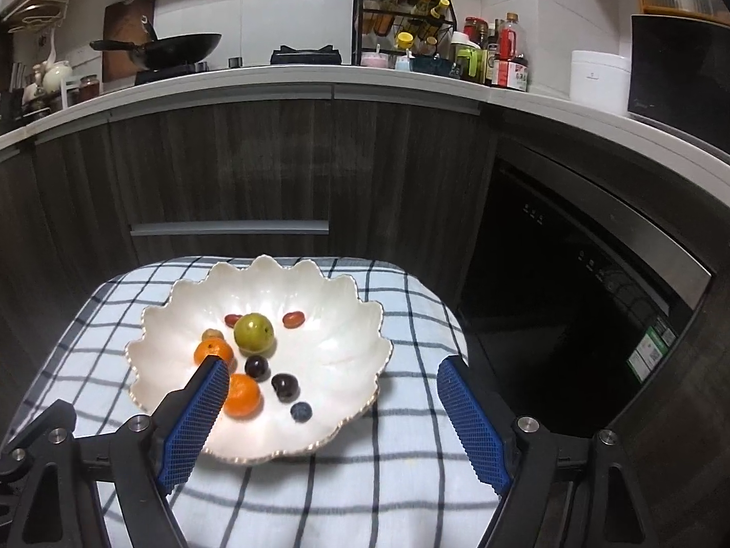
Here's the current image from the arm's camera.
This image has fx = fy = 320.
- To move the view from the black dishwasher over to the green-yellow fruit located at (252,330), should the frame pan left or right?
[A] right [B] left
- B
- If the black dishwasher's image x-coordinate (increasing rightward) were mistakenly reported using the green-yellow fruit located at (252,330)'s, would the value be too large or too small?
[A] too large [B] too small
- B
